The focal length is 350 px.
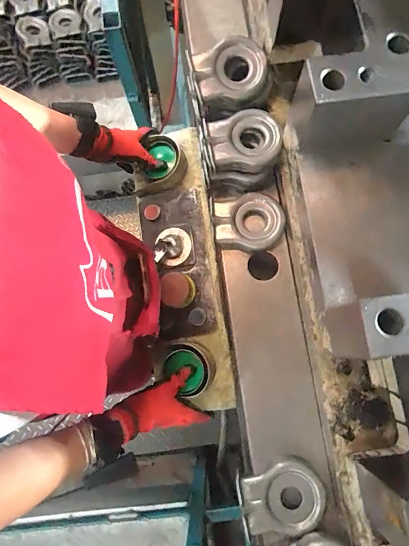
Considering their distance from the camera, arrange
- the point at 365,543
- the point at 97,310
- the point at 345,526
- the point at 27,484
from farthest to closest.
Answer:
1. the point at 345,526
2. the point at 365,543
3. the point at 27,484
4. the point at 97,310

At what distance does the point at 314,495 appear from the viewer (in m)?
0.494

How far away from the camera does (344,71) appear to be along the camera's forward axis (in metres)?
0.390

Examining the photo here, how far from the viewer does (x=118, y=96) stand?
1.077 metres

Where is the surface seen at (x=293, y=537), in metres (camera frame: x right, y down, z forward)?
(0.126, 0.375, 0.498)

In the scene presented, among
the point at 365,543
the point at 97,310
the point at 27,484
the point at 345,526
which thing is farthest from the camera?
the point at 345,526

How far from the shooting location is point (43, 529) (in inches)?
34.60

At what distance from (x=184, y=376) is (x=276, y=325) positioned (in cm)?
17.1

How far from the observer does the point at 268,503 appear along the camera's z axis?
50.7 centimetres

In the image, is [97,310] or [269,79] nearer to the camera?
[97,310]

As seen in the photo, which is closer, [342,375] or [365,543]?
[365,543]

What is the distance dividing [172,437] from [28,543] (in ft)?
1.610

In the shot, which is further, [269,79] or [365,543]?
[269,79]

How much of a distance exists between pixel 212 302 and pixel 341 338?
209 millimetres

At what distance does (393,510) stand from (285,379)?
23.9 cm

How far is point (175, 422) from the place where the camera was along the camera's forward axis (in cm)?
53.8

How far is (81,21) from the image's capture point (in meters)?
0.966

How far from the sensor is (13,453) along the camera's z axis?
1.291ft

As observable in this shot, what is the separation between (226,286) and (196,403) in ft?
0.644

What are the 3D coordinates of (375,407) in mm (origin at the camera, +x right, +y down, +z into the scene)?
(249, 196, 510)

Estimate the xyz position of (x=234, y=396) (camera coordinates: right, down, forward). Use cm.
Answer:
(4.9, 19.8, 56.4)

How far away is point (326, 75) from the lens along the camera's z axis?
390 millimetres

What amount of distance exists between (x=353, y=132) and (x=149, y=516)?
0.984m
